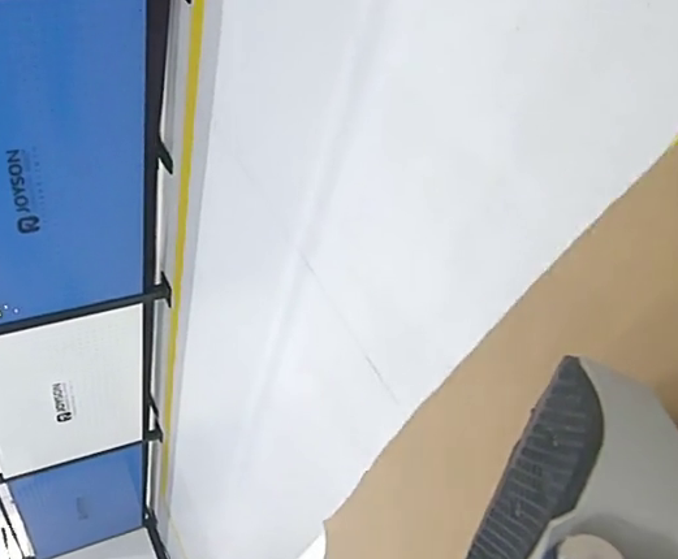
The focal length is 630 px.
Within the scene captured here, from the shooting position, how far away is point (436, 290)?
1377 millimetres

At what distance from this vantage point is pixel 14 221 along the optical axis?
88.62 inches

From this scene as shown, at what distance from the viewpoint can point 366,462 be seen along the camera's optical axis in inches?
70.88

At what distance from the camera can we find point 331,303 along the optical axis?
5.862ft

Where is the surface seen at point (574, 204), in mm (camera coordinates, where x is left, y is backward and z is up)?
(-355, -1054, 98)

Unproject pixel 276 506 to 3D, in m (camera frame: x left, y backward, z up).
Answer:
(0.284, -2.464, -0.971)

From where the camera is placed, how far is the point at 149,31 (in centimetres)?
210.7

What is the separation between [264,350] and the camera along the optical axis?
7.440 ft

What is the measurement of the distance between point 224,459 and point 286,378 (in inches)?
39.58

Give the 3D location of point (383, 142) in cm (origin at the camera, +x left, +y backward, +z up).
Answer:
(-7.5, -143.3, 27.1)

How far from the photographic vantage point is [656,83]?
0.904m

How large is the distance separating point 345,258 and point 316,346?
0.370 meters

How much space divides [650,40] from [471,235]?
462 millimetres

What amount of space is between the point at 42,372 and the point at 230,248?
1214 mm

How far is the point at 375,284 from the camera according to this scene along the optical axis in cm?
157.5

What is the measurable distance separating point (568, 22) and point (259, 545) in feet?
8.135

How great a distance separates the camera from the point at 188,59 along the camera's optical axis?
2.271 m
